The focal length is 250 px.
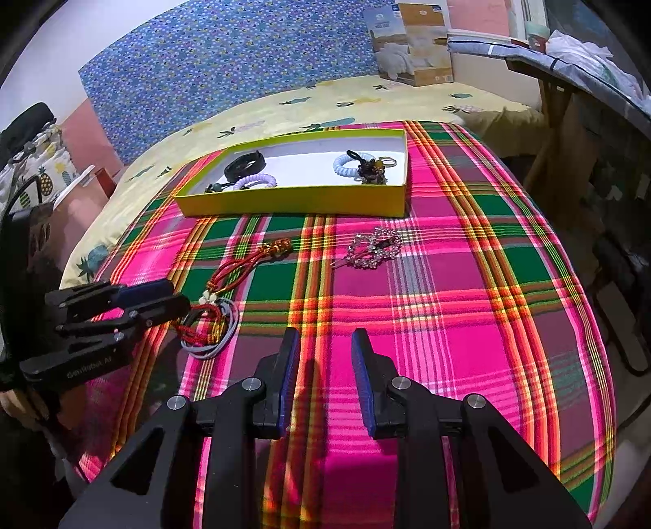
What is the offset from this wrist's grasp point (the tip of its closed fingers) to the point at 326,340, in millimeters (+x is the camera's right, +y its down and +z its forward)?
(0, 5, 22)

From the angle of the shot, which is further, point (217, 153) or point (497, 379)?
point (217, 153)

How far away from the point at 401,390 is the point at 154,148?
155.0 centimetres

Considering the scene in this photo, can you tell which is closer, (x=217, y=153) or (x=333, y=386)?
(x=333, y=386)

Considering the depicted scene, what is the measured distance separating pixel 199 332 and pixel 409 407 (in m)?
0.16

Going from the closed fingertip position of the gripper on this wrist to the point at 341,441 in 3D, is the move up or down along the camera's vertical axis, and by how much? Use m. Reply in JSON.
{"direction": "down", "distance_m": 0.051}

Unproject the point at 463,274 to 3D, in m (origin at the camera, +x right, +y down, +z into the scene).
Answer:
(0.101, 0.001, 0.162)

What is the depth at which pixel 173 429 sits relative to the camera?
0.05m

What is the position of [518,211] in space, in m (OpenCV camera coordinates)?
(0.195, -0.061, 0.188)

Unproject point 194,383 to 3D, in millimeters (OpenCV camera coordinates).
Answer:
(-89, 76, 144)

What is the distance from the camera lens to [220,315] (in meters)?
0.17

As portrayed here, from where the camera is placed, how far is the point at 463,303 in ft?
0.49

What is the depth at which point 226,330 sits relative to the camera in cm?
16.9

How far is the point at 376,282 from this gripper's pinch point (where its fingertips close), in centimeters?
6.4

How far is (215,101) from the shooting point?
108.3 centimetres

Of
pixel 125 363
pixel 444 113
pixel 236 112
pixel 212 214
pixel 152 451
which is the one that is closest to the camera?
pixel 152 451

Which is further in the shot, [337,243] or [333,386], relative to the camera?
[337,243]

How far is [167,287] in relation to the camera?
0.18 meters

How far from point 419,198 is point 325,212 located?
92mm

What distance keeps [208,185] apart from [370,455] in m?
0.37

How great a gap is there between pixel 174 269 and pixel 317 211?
15.8cm

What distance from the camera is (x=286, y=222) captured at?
236 millimetres

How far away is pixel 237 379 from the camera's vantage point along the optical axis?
0.471 feet

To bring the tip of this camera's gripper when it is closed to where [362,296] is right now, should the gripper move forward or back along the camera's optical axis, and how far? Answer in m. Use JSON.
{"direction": "forward", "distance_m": 0.038}

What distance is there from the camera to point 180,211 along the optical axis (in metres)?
0.31

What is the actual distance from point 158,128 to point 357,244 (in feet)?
5.09

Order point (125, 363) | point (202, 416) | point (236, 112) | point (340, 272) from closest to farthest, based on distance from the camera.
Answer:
point (202, 416) → point (125, 363) → point (340, 272) → point (236, 112)
